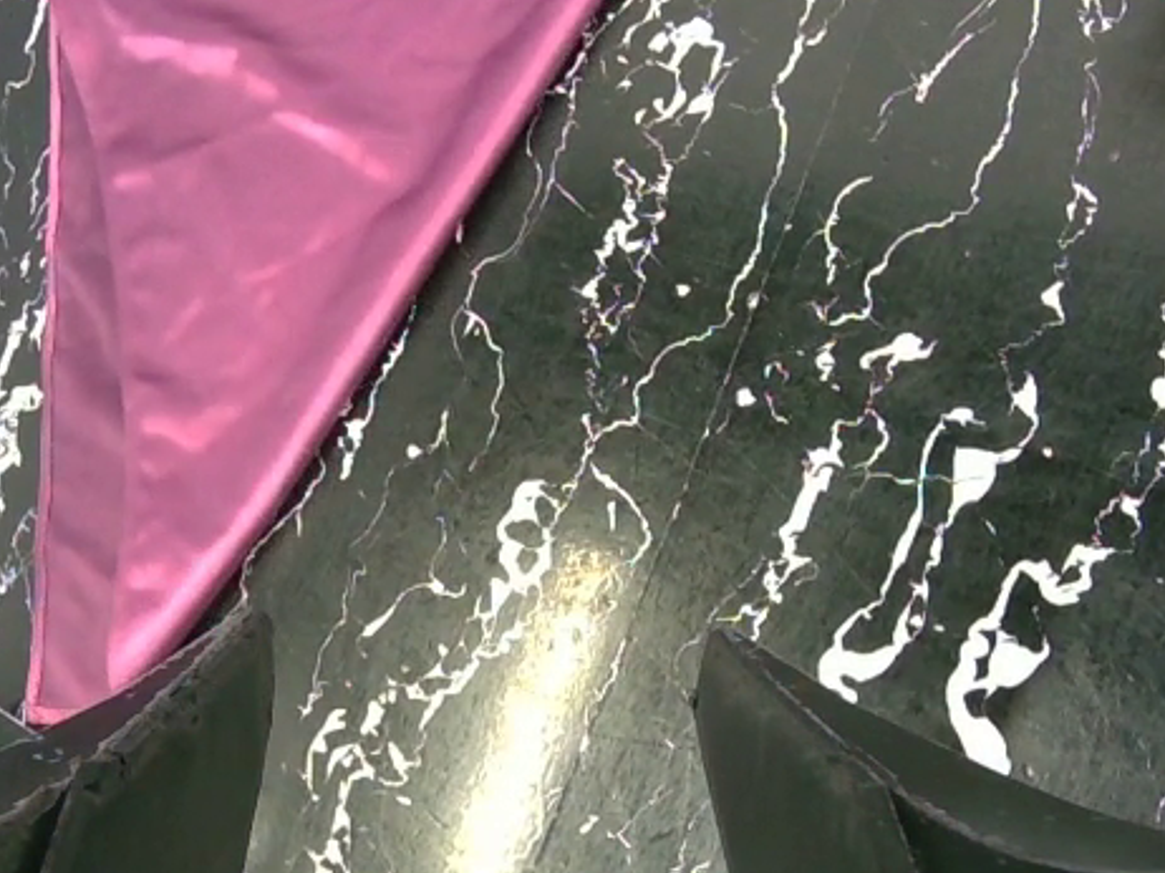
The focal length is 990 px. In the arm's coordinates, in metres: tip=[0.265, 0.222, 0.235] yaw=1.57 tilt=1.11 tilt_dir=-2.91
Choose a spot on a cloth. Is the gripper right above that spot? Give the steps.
Cloth: at (298, 84)
Where the gripper would land: (752, 678)
Gap right in the image ≈ -0.188 m
Gap up in the image ≈ 0.280 m
Image right, in the arm's axes = (cos(yaw), sin(yaw)) = (cos(1.57), sin(1.57)) = (0.001, 1.000)
Image up, in the arm's axes = (-sin(yaw), cos(yaw)) = (-1.000, 0.001)
Move = gap right · image right + gap up · image up = -0.188 · (0.001, 1.000) + 0.280 · (-1.000, 0.001) = (-0.280, -0.188) m
Goal = tip + move = (0.265, 0.222) + (-0.280, -0.188) = (-0.015, 0.034) m
Distance to move = √((-0.280)² + (-0.188)²) = 0.337 m
Lined up (within 0.02 m)? 0.337 ≥ 0.02, so no
